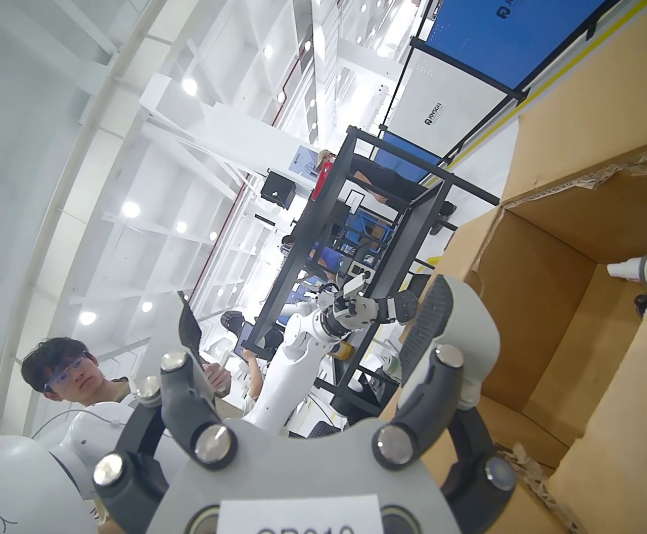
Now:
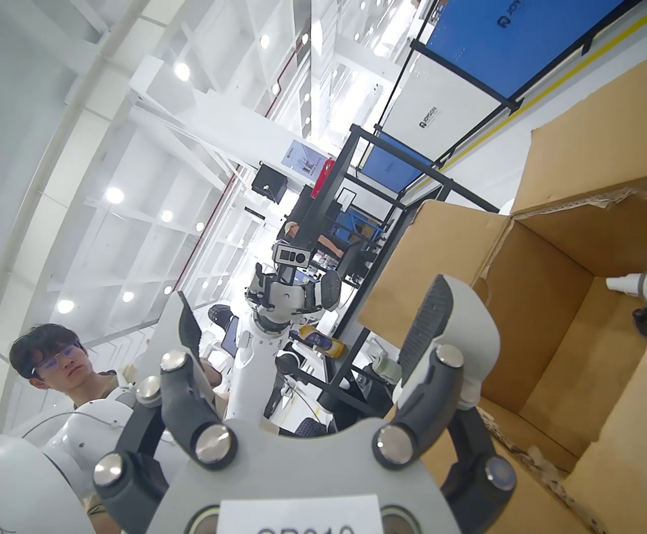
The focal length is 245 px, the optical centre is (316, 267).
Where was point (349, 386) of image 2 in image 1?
[362, 389]
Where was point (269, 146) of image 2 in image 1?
[277, 153]
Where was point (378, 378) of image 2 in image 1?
[391, 380]
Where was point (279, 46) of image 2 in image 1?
[282, 55]
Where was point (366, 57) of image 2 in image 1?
[369, 59]
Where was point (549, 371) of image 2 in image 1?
[553, 366]
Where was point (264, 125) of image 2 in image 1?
[271, 134]
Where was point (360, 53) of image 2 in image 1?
[363, 56]
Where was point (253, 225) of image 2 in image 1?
[265, 232]
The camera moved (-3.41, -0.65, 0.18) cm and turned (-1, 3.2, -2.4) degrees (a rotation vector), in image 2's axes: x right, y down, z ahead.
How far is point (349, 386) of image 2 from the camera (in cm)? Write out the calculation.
Same point in image 1: (362, 389)
Lens distortion: small
Without the rotation = (362, 389) rotated by (1, -3.2, 2.4) degrees = (343, 384)
Parallax in x = 343 − 349 = -6 px, too small to triangulate
Estimated depth ≈ 143.6 cm
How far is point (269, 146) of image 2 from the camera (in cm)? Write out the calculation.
Same point in image 1: (277, 153)
Lens distortion: small
Without the rotation = (277, 153) rotated by (1, -3.2, 2.4) degrees = (267, 145)
Parallax in x = 267 − 269 = -2 px, too small to triangulate
Estimated depth ≈ 369.6 cm
